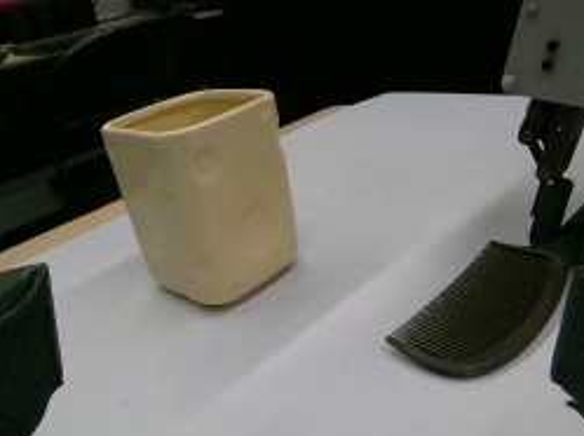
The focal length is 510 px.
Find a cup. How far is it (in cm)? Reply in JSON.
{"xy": [195, 153], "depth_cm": 25.6}
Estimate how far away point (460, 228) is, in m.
0.34
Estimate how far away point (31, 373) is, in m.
0.08
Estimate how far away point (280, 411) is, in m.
0.23
